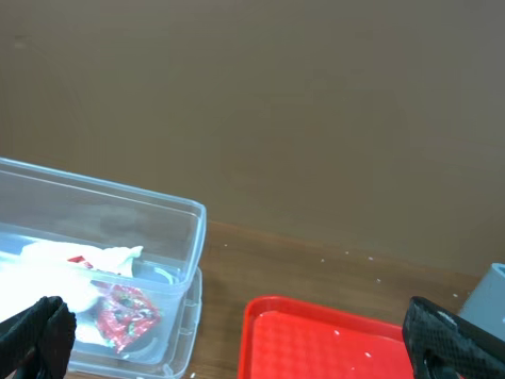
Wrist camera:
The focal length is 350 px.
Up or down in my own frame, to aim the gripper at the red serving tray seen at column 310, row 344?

down

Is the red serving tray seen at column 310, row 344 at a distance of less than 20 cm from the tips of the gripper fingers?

no

